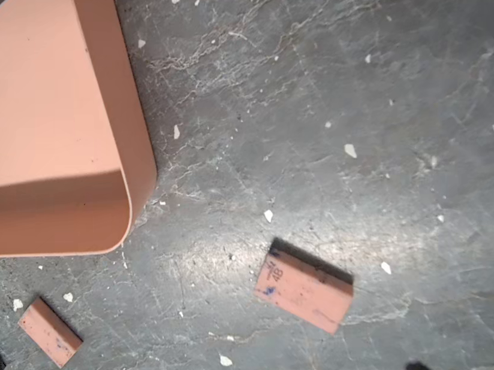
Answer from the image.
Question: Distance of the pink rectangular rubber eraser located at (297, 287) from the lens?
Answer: 21 cm.

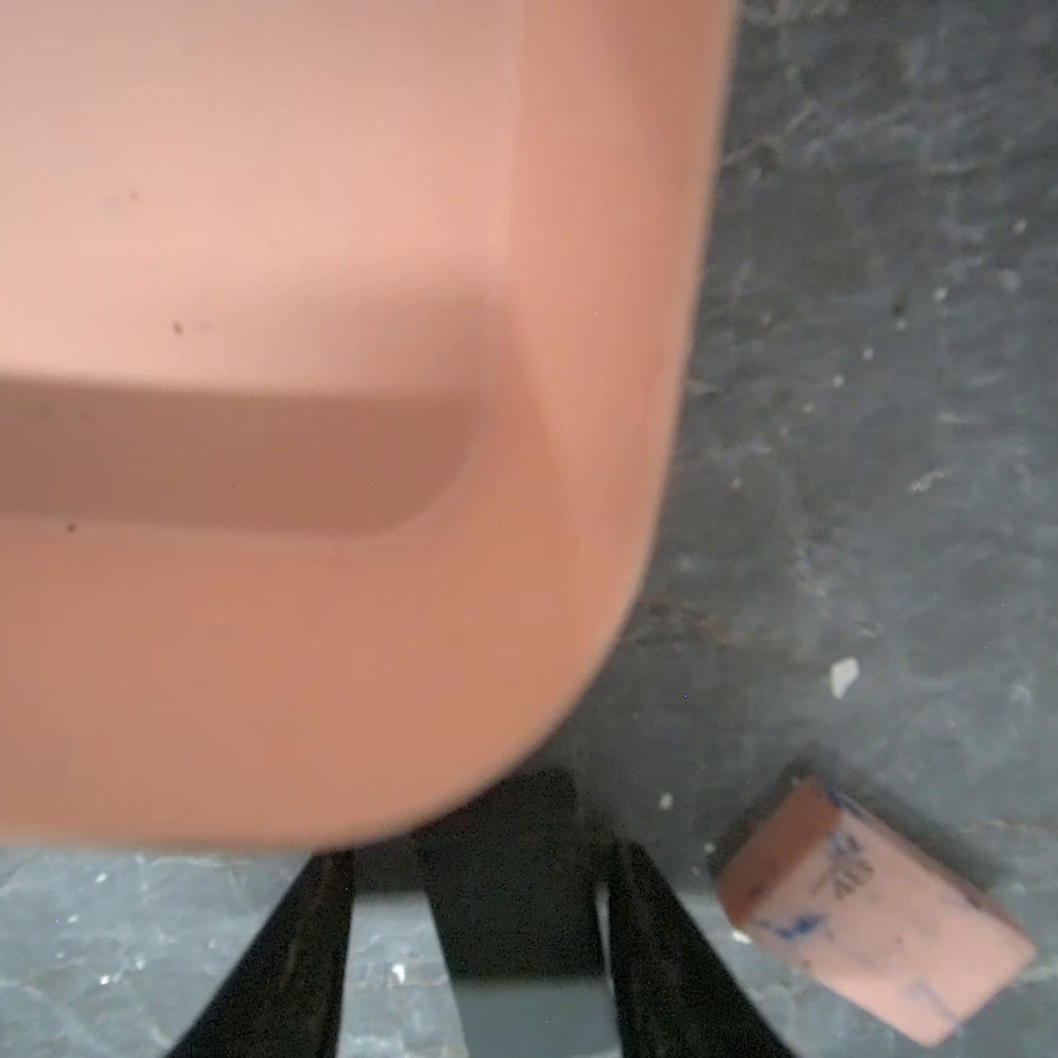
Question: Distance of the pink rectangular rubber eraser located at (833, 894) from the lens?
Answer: 9 cm.

